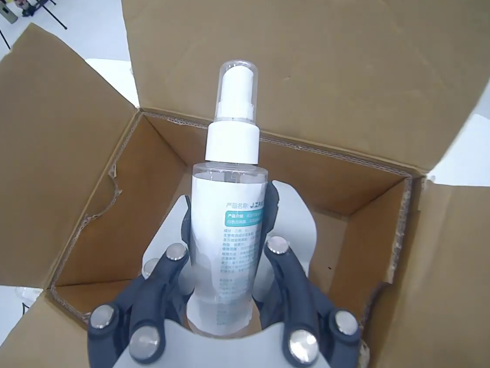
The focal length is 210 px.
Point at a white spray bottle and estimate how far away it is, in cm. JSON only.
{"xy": [228, 185], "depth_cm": 9.9}
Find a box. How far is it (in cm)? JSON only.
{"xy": [373, 72], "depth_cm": 13.6}
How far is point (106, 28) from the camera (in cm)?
166.6
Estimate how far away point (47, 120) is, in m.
0.18
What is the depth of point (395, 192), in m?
0.18
